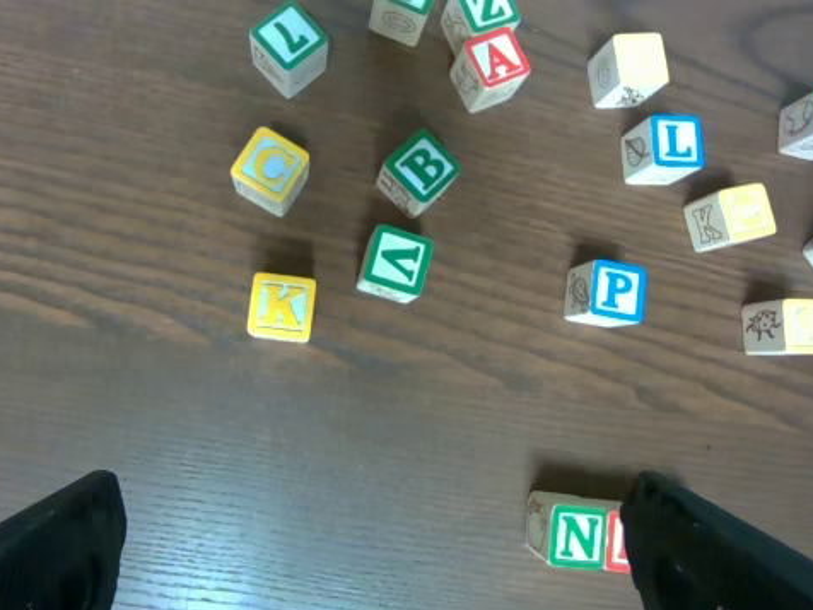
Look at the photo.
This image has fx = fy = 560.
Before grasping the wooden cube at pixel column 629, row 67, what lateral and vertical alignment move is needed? 14.5 centimetres to the right, then 5.8 centimetres up.
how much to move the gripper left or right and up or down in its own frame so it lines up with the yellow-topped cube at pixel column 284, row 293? 4.1 centimetres to the left, then 3.9 centimetres down.
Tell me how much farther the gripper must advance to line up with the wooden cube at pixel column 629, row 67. 26.4 centimetres.
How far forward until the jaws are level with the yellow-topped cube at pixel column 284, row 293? 17.3 centimetres.
